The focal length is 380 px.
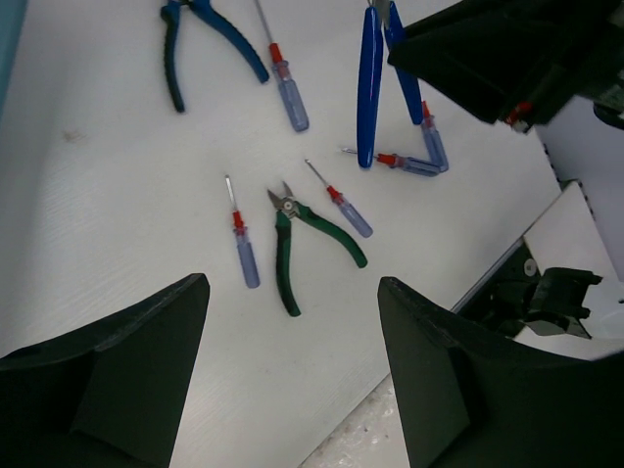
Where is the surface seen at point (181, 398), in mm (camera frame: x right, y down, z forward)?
(-42, 53, 121)

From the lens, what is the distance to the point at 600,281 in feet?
1.494

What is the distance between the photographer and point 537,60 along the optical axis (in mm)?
200

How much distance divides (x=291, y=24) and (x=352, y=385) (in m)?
0.450

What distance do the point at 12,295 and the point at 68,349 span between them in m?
0.340

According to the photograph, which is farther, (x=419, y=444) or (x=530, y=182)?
(x=530, y=182)

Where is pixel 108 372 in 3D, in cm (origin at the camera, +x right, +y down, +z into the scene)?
(-4.1, 2.8, 7.6)

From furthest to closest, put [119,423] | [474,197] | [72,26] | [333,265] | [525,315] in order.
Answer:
1. [474,197]
2. [525,315]
3. [333,265]
4. [72,26]
5. [119,423]

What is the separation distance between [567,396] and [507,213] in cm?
63.9

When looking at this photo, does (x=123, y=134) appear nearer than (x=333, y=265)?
Yes

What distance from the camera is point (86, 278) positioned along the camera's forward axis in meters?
0.358

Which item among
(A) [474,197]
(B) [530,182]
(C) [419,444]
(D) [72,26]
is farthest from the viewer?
(B) [530,182]

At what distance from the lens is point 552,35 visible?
7.35 inches

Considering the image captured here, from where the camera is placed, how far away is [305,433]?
0.452 metres

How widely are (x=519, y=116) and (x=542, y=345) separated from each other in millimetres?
557

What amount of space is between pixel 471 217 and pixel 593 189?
0.293 m

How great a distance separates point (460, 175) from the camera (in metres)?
0.574

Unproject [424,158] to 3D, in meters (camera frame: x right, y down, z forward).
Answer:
(0.159, -0.107, 0.545)

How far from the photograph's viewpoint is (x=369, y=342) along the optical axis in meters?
0.496

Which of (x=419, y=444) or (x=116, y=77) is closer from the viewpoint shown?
(x=419, y=444)

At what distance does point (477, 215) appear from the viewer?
0.588m

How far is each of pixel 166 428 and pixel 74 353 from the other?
4.9cm

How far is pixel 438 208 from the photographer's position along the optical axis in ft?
1.813
